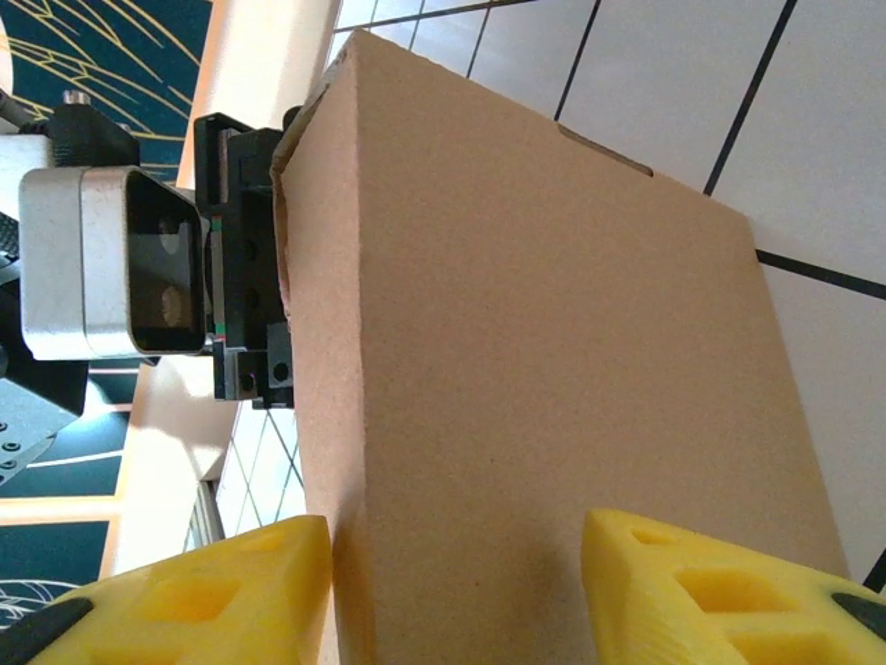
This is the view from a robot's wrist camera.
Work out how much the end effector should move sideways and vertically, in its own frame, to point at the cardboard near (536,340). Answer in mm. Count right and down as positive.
(18, -20)
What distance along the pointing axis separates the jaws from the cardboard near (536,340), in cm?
3.5
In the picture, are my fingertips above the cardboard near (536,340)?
no
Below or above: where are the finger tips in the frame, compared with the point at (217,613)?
above
